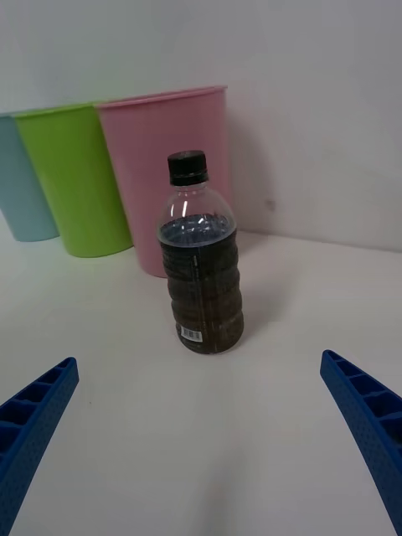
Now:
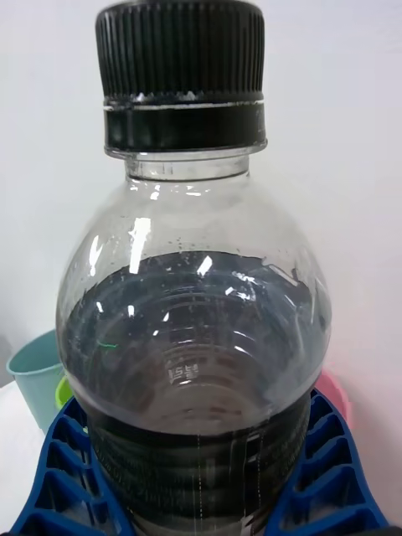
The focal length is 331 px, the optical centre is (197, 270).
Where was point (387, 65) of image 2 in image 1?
out of view
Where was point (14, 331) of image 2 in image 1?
out of view
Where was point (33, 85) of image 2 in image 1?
out of view
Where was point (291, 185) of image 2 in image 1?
out of view
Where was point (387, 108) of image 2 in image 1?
out of view
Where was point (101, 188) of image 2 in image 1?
out of view
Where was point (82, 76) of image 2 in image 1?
out of view
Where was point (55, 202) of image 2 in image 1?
out of view
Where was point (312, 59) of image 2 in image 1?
out of view
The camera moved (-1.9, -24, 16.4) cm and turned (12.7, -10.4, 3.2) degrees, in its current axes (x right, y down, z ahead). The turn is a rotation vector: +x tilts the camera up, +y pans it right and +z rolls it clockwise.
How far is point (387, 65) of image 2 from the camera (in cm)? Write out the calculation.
In image 1: out of view, so can't triangulate
Estimated depth ≈ 21.5 cm
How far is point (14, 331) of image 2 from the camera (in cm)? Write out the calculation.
In image 1: out of view, so can't triangulate
Estimated depth ≈ 95.5 cm
